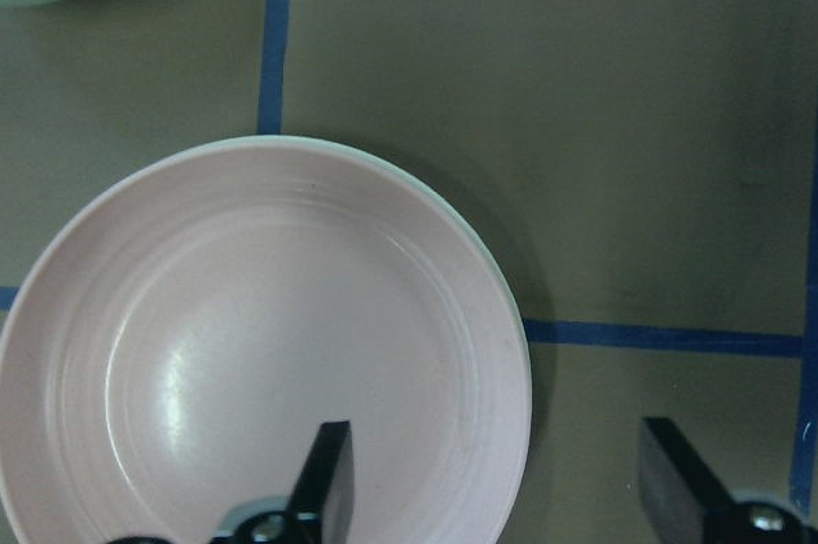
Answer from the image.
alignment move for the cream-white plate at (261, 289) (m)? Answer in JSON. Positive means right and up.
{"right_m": -0.093, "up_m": 0.013}
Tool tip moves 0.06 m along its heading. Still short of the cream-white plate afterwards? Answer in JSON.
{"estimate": true}
